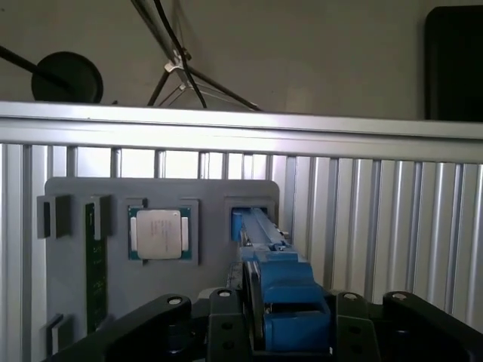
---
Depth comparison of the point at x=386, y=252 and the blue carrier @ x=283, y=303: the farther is the point at x=386, y=252.
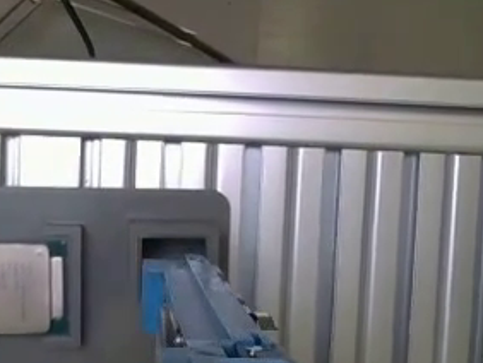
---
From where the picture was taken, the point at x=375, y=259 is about 36.0 centimeters away.
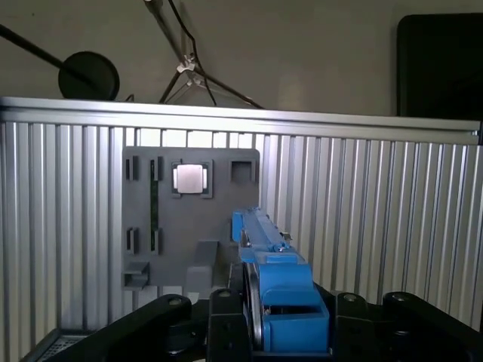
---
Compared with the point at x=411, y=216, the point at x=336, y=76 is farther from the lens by 79.1 centimeters.
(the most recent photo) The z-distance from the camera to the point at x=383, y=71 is 127.6 centimeters.
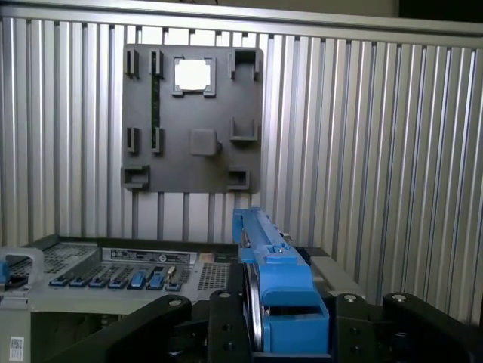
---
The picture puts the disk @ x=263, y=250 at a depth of 13.7 centimeters.
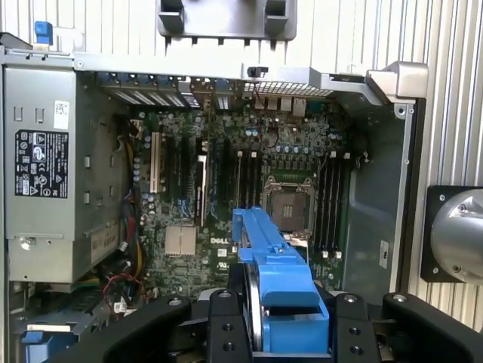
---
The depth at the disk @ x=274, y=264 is 12.0 centimeters.
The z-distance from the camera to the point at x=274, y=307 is 10.7 centimeters.
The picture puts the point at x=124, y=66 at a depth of 27.9 centimeters.
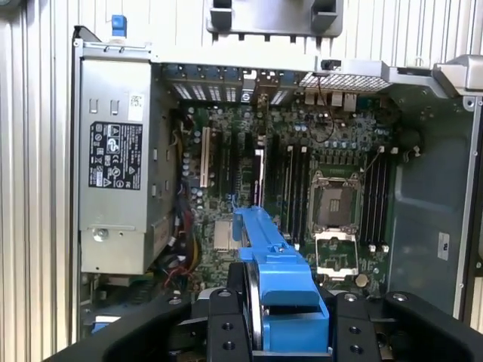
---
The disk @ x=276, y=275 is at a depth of 11.3 centimeters.
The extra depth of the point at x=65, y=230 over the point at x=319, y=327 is 36.9 centimeters.
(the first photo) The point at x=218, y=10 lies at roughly 116.7 centimeters from the camera.
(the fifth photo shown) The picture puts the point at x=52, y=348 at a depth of 31.7 centimeters.
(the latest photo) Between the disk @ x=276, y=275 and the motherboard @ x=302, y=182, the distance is 34.3 centimeters.
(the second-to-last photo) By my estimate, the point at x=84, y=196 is 31.1 centimeters from the camera.
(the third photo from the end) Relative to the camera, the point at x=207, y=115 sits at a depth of 44.6 centimeters.
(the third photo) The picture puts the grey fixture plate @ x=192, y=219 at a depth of 45.8 centimeters.
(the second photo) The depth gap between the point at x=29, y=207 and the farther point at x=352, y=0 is 93.4 centimeters.
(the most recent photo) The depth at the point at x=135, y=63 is 28.3 centimeters.
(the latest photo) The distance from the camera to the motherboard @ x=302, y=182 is 44.5 centimeters.
